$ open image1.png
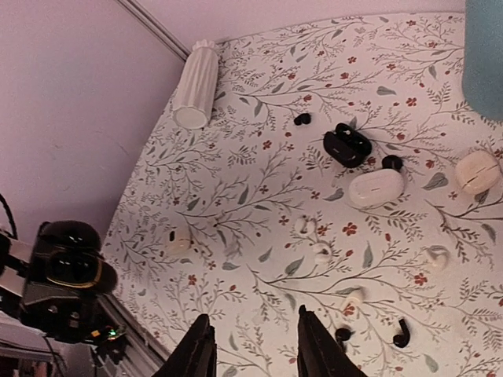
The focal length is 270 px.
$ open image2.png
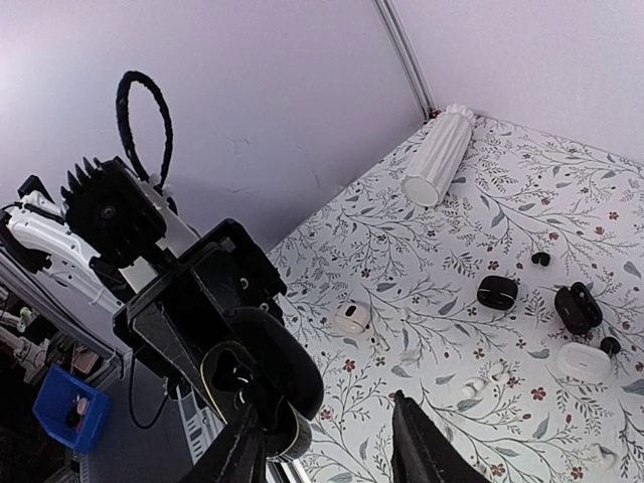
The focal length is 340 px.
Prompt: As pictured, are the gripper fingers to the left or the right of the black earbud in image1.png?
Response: left

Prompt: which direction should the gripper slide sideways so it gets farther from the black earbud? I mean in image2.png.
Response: left

